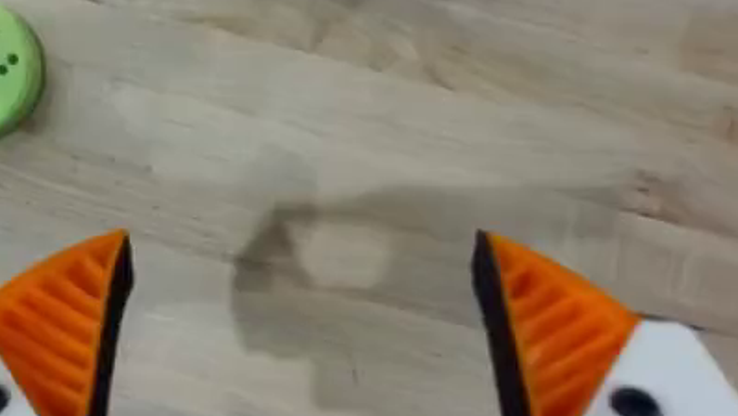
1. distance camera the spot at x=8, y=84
38.3 centimeters.
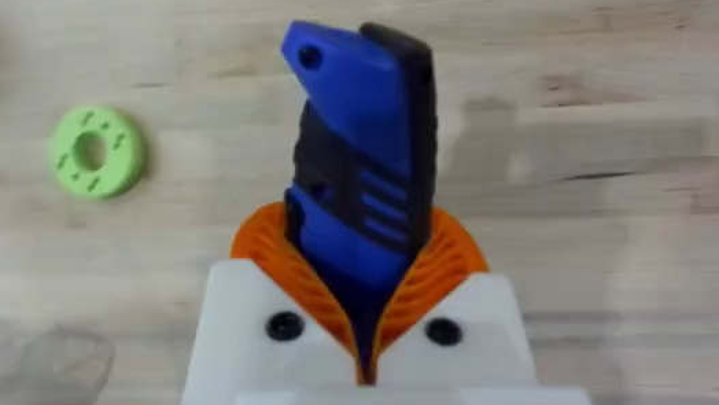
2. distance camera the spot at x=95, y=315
49.3 centimeters.
